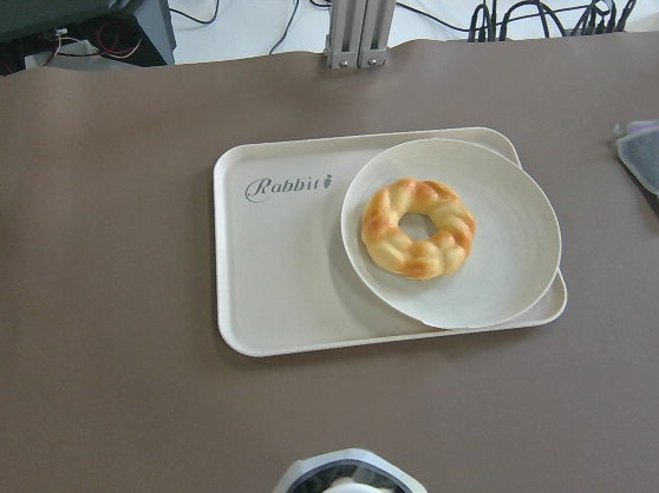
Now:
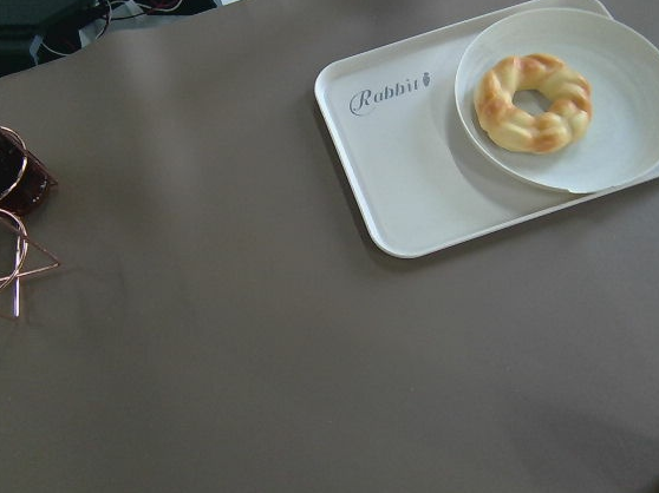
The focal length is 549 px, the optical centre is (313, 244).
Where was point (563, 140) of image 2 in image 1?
[435, 271]
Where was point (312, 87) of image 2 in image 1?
[213, 165]
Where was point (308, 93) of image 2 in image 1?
[210, 169]
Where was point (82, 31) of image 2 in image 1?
[29, 58]
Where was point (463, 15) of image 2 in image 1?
[381, 128]
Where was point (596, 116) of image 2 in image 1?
[476, 254]
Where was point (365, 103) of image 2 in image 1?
[262, 191]
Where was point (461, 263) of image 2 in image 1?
[304, 374]
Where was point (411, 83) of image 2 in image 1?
[312, 181]
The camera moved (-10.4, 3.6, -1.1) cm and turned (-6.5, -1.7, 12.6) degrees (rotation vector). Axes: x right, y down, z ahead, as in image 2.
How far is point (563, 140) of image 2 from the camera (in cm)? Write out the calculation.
Same point in image 1: (435, 271)
Lens distortion: small
Corrected for the turn = (435, 271) rotated by (6.5, 1.7, -12.6) degrees = (449, 180)
Shift in x = 449 - 563 = -114 px
Pixels from centre = 449 - 313 = 136 px
Depth = (focal length * move right - pixels from centre * move ahead) / shift = (549 * (-10.4) - 136 * (-1.1)) / (-114) = (-5709.6 - (-149.6)) / (-114) = -5560 / (-114) = 48.8 cm
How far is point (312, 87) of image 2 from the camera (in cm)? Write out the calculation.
Same point in image 1: (213, 165)
Lens distortion: small
Corrected for the turn = (213, 165) rotated by (6.5, 1.7, -12.6) degrees = (206, 124)
Shift in x = 206 - 312 = -106 px
Pixels from centre = 206 - 313 = -107 px
Depth = (focal length * move right - pixels from centre * move ahead) / shift = (549 * (-10.4) - (-107) * (-1.1)) / (-106) = (-5709.6 - 117.7) / (-106) = -5827.3 / (-106) = 55.0 cm
